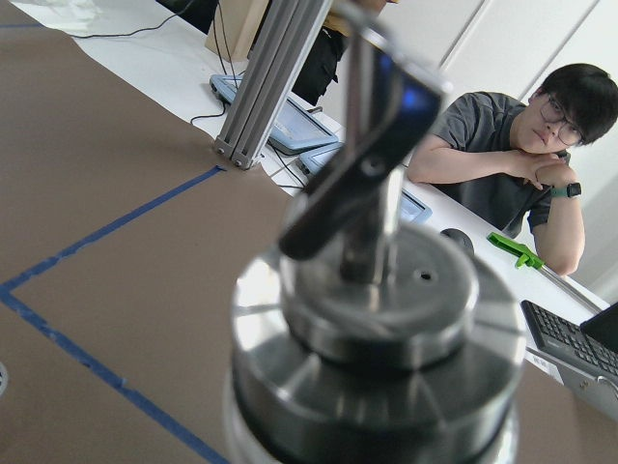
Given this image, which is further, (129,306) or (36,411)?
(129,306)

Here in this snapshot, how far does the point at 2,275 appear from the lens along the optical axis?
37.7 cm

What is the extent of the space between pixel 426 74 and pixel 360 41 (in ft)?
0.06

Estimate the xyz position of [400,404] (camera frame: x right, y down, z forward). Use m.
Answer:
(0.025, 0.048, 0.124)

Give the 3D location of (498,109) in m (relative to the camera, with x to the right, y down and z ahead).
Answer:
(0.554, -0.355, 1.311)

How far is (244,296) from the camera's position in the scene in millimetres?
152

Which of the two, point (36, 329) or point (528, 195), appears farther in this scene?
point (528, 195)

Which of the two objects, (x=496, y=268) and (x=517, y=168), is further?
(x=517, y=168)

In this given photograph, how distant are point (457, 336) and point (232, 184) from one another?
1.780 ft

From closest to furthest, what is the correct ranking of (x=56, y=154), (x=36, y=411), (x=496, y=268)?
(x=36, y=411) → (x=56, y=154) → (x=496, y=268)

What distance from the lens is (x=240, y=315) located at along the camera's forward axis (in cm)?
14.6

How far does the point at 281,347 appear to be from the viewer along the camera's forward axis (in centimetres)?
13.8

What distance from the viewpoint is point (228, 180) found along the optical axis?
645mm

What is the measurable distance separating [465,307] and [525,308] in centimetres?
95.7

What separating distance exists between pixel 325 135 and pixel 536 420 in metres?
0.79

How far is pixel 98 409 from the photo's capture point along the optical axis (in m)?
0.33

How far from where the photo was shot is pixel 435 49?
2.27 metres

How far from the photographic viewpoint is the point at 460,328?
13.0cm

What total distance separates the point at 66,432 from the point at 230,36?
119.3cm

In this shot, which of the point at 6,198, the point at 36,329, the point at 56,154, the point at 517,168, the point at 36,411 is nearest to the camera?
the point at 36,411

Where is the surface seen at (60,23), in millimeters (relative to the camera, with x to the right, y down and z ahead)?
(-549, -454, 976)

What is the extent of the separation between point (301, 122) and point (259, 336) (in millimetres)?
1041

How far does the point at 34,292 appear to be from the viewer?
37.9cm
